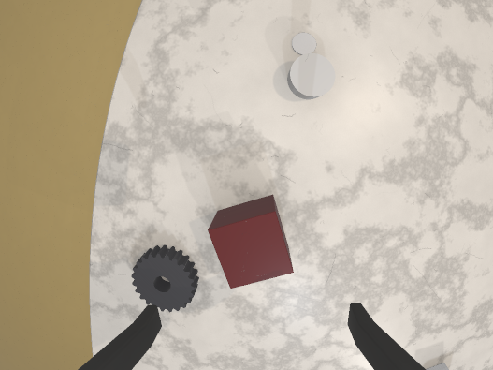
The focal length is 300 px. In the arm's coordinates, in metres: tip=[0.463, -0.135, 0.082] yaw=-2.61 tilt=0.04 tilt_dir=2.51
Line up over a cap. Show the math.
Cap: at (311, 76)
Spot straight below the gripper: (255, 256)
Offset right in the image ≈ 0.043 m
Offset up in the image ≈ 0.127 m
Image right, in the arm's axes = (cos(yaw), sin(yaw)) = (cos(-2.61), sin(-2.61)) = (-0.862, -0.507)
Image up, in the arm's axes = (-sin(yaw), cos(yaw)) = (0.507, -0.862)
Move = offset right × image right + offset up × image up = 0.043 × (-0.862, -0.507) + 0.127 × (0.507, -0.862) = (0.027, -0.131) m
Target = tip + move = (0.463, -0.135) + (0.027, -0.131) = (0.490, -0.266) m
Length of the move = √(0.027² + (-0.131)²) = 0.134 m
Lined up before moving (within 0.02 m)? 0.134 ≥ 0.02, so no
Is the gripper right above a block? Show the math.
Block: at (251, 242)
Spot straight below the gripper: (255, 256)
Offset right in the image ≈ -0.002 m
Offset up in the image ≈ 0.012 m
Image right, in the arm's axes = (cos(yaw), sin(yaw)) = (cos(-2.61), sin(-2.61)) = (-0.862, -0.507)
Image up, in the arm's axes = (-sin(yaw), cos(yaw)) = (0.507, -0.862)
Move = offset right × image right + offset up × image up = -0.002 × (-0.862, -0.507) + 0.012 × (0.507, -0.862) = (0.008, -0.009) m
Target = tip + move = (0.463, -0.135) + (0.008, -0.009) = (0.471, -0.144) m
Length of the move = √(0.008² + (-0.009)²) = 0.012 m
Lined up (within 0.02 m)? 0.012 < 0.02, so yes
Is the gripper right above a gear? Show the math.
Gear: at (169, 269)
Spot straight below the gripper: (255, 256)
Offset right in the image ≈ -0.076 m
Offset up in the image ≈ -0.025 m
Image right, in the arm's axes = (cos(yaw), sin(yaw)) = (cos(-2.61), sin(-2.61)) = (-0.862, -0.507)
Image up, in the arm's axes = (-sin(yaw), cos(yaw)) = (0.507, -0.862)
Move = offset right × image right + offset up × image up = -0.076 × (-0.862, -0.507) + (-0.025) × (0.507, -0.862) = (0.053, 0.060) m
Target = tip + move = (0.463, -0.135) + (0.053, 0.060) = (0.516, -0.075) m
Length of the move = √(0.053² + 0.060²) = 0.080 m
Lined up (within 0.02 m)? 0.080 ≥ 0.02, so no
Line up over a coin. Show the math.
Coin: at (304, 43)
Spot straight below the gripper: (255, 256)
Offset right in the image ≈ 0.042 m
Offset up in the image ≈ 0.159 m
Image right, in the arm's axes = (cos(yaw), sin(yaw)) = (cos(-2.61), sin(-2.61)) = (-0.862, -0.507)
Image up, in the arm's axes = (-sin(yaw), cos(yaw)) = (0.507, -0.862)
Move = offset right × image right + offset up × image up = 0.042 × (-0.862, -0.507) + 0.159 × (0.507, -0.862) = (0.044, -0.158) m
Target = tip + move = (0.463, -0.135) + (0.044, -0.158) = (0.507, -0.293) m
Length of the move = √(0.044² + (-0.158)²) = 0.164 m
Lined up before moving (within 0.02 m)? 0.164 ≥ 0.02, so no
